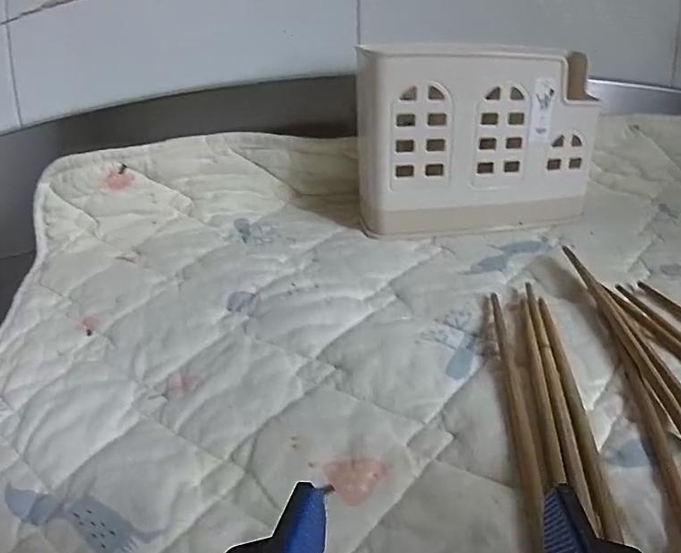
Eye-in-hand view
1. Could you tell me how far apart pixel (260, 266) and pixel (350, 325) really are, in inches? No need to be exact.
Somewhere around 4 in.
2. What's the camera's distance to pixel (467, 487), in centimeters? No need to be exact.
It's about 21 cm away.
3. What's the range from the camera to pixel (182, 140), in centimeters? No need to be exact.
Roughly 46 cm.
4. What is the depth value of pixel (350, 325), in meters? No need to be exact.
About 0.32 m from the camera.
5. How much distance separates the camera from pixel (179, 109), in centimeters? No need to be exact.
Looks like 46 cm.
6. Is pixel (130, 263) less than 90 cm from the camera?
yes
